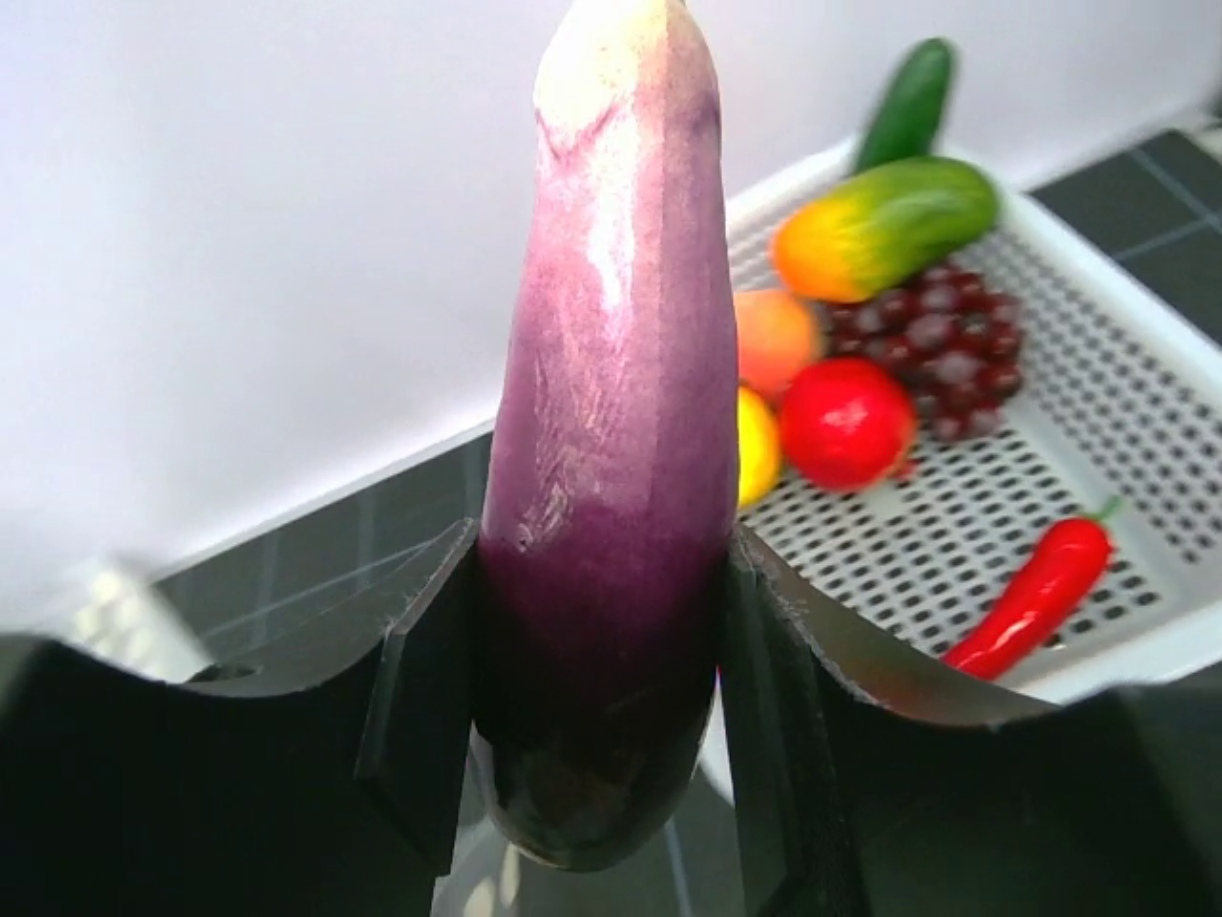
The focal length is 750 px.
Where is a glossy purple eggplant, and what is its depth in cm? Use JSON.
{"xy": [611, 383], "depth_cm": 10.7}
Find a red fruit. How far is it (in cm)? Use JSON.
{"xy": [846, 425], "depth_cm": 39.9}
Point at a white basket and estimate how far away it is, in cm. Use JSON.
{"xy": [1165, 421], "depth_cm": 31.8}
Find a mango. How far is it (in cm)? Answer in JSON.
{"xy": [888, 224], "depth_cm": 39.5}
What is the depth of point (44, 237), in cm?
45.1
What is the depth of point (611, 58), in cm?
10.5
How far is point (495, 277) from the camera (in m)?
0.524
